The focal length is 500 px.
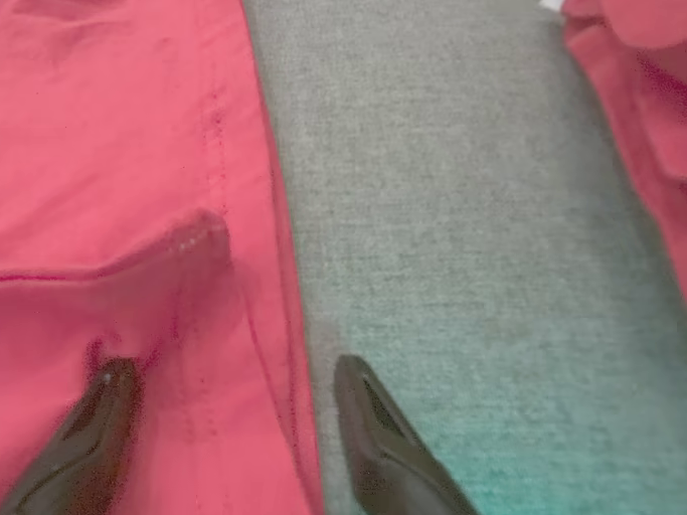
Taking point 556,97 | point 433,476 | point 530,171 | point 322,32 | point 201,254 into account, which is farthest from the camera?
point 322,32

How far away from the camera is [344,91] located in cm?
15.7

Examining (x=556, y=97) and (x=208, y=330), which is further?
(x=556, y=97)

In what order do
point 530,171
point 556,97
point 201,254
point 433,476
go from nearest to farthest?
point 433,476
point 201,254
point 530,171
point 556,97

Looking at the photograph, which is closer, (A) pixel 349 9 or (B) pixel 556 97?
(B) pixel 556 97

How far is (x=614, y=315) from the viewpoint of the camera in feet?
0.367

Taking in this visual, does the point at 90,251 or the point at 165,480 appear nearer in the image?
the point at 165,480

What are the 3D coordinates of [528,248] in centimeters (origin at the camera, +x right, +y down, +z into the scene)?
(3.9, -0.1, 12.1)

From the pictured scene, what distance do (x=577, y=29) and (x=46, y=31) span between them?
170mm

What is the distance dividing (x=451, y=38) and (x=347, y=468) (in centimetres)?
14.3

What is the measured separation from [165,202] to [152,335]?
3.9cm

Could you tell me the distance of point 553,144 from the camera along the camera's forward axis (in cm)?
14.4

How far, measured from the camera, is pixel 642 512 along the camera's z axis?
8.9cm

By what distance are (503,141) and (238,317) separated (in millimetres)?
86

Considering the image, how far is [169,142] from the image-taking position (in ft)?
0.441

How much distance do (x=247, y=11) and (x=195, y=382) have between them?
0.157 metres

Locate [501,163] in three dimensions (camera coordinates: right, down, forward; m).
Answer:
(0.037, -0.022, 0.138)

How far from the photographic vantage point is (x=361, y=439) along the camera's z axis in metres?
0.083

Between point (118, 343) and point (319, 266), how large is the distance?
48 millimetres

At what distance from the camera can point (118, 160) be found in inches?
5.14

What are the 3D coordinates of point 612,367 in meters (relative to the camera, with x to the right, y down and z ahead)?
(0.050, 0.021, 0.105)

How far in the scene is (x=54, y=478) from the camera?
0.213ft

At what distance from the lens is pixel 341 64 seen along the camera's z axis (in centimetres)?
16.7
